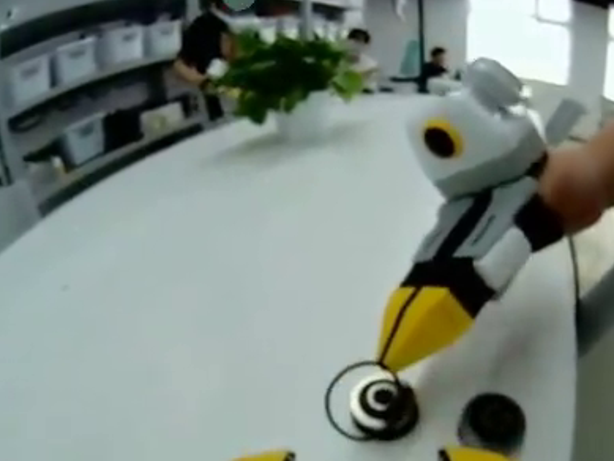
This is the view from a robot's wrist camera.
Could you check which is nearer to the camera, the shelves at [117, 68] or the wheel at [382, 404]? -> wheel
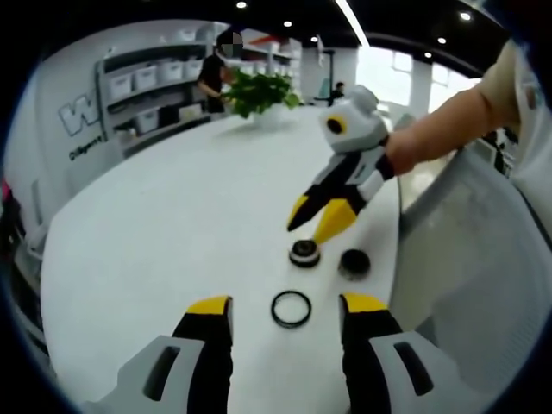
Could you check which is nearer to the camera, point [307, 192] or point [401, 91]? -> point [307, 192]
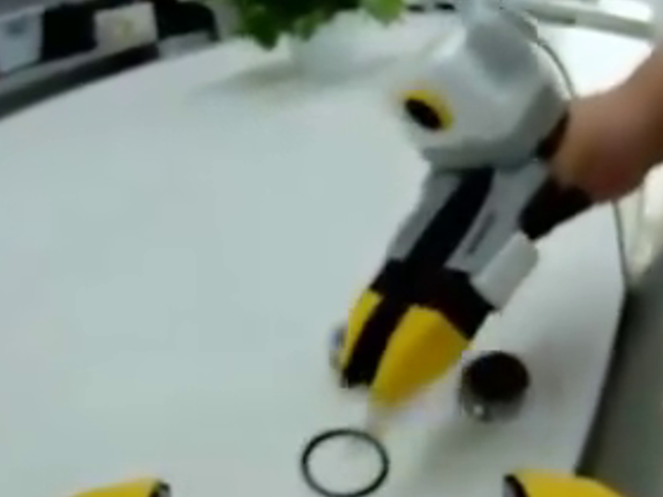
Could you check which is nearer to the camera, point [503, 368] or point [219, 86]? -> point [503, 368]
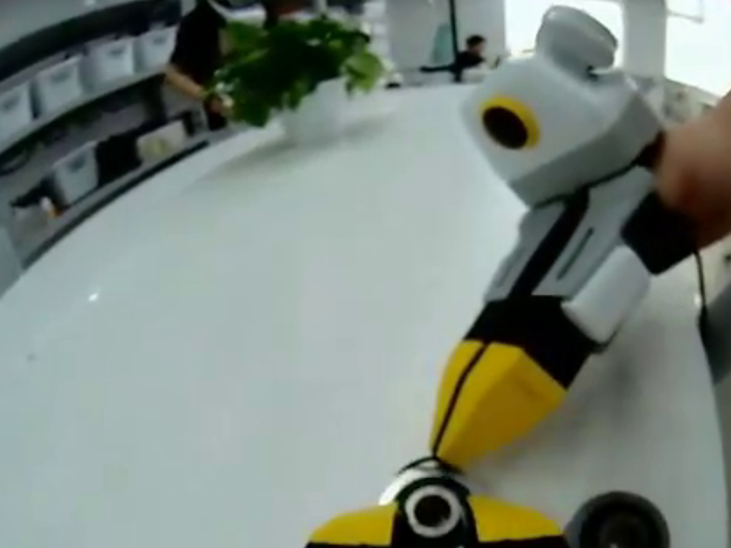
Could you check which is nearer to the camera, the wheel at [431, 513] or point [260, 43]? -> wheel at [431, 513]
